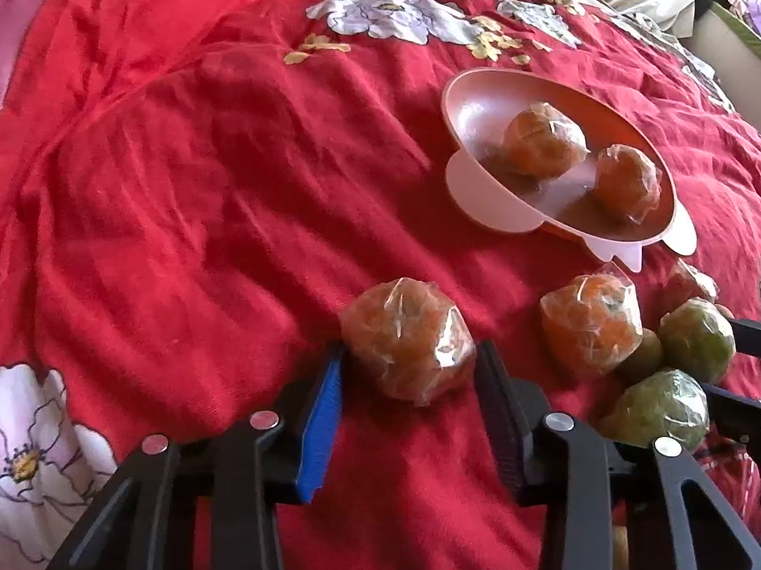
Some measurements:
Operator: Which way should a virtual pan shift the view, right or left, so that the green fruit at pixel <694, 338> drifts toward the centre?
Robot: right
Operator: If we keep only the pixel columns to the left of the plastic-wrapped orange at pixel <405, 329>'s center, is the green fruit at pixel <694, 338>'s center kept?
Robot: no
